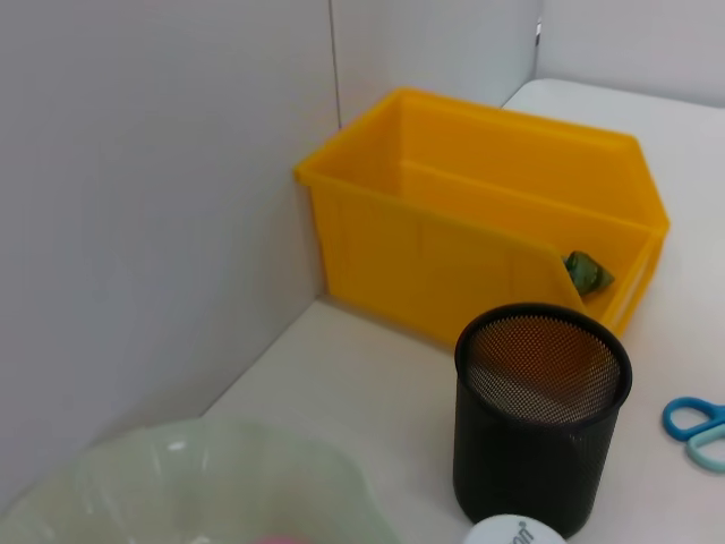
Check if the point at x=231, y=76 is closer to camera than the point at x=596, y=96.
yes

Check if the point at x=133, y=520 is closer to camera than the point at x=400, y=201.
yes

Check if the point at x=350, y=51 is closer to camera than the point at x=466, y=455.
no

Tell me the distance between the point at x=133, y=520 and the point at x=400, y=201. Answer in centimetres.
23.6 centimetres

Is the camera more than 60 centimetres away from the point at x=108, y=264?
no

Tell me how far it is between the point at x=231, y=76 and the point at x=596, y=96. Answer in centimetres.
51.9 centimetres

